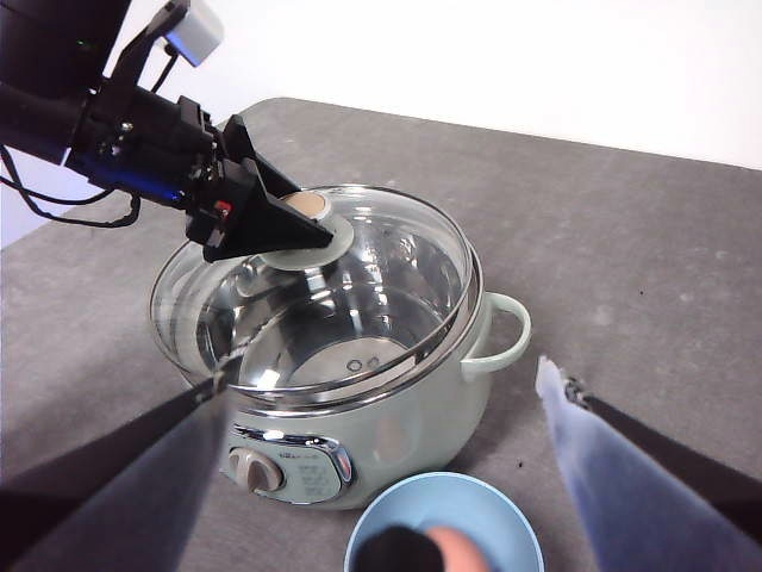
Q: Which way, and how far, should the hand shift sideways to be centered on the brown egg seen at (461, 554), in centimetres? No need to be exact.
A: right: 5
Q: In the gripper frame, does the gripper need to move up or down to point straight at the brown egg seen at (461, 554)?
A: down
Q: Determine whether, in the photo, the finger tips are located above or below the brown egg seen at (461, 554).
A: above
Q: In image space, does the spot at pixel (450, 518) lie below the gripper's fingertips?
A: yes
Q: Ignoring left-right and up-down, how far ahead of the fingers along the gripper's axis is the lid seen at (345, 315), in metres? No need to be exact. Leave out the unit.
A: 0.37
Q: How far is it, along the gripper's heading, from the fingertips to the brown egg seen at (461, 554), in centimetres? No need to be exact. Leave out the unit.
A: 16
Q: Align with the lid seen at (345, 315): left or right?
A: left
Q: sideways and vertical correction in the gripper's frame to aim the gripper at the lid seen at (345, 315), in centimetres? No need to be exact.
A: left: 4, down: 15
